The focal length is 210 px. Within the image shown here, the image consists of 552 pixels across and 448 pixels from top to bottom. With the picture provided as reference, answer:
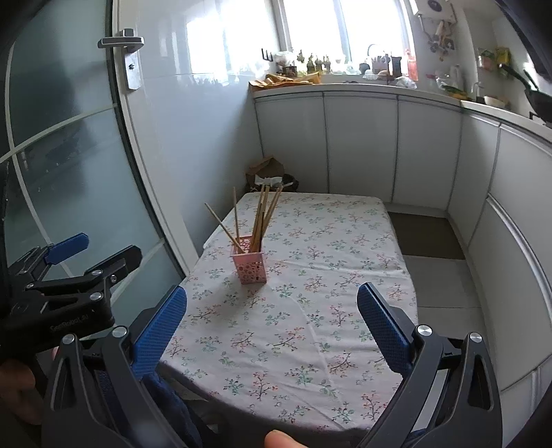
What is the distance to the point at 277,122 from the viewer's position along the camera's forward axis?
1109 millimetres

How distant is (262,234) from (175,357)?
1.140ft

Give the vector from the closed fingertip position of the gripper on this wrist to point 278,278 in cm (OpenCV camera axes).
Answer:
(1.6, 8.8, 39.9)

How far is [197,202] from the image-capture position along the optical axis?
786 mm

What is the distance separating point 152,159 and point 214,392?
517mm

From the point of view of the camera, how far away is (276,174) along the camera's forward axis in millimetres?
1118

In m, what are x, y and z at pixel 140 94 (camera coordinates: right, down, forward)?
(-0.303, -0.311, 0.349)

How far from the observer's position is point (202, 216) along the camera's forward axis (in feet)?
2.705

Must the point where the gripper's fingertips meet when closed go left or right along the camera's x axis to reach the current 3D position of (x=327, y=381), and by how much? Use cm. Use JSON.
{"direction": "right", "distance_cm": 9.5}

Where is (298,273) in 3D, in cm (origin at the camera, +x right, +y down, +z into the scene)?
(6.7, 11.3, 53.4)

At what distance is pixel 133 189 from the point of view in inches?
16.30

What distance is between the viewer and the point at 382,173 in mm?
1058

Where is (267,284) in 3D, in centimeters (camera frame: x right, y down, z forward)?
(-1.1, 13.7, 51.6)

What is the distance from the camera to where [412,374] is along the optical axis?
45mm

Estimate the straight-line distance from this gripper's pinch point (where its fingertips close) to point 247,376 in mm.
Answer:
310

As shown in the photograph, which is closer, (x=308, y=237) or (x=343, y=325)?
(x=343, y=325)

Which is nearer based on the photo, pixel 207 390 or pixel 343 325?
pixel 207 390

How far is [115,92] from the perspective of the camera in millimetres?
291

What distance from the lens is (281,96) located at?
1.006m

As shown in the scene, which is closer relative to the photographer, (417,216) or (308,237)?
(308,237)

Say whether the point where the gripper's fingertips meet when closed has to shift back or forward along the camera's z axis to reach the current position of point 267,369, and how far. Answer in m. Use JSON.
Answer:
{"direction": "forward", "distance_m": 0.204}

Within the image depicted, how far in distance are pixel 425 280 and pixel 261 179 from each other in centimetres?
94.5

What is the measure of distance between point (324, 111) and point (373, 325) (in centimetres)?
113.7

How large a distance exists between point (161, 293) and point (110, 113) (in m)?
0.469

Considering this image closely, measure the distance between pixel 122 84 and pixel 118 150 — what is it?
15.3 centimetres

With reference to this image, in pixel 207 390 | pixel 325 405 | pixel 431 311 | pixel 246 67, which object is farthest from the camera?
pixel 246 67

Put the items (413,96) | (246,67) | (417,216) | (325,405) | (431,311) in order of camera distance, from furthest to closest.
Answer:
(417,216), (246,67), (413,96), (431,311), (325,405)
